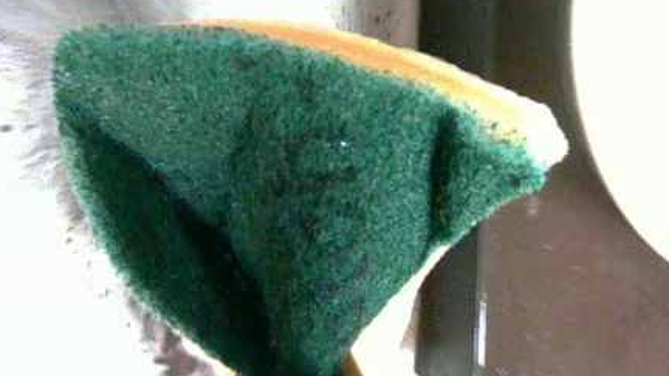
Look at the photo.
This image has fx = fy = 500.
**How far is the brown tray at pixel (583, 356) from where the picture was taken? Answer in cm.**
about 16.6 centimetres

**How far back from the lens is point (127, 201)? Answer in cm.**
about 8.0 centimetres

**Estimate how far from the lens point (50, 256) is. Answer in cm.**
about 13.9 centimetres

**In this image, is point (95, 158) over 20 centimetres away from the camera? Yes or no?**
no

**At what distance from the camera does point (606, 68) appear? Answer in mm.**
about 149 millimetres

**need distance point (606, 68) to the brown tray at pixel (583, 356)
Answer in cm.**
about 9.0 centimetres

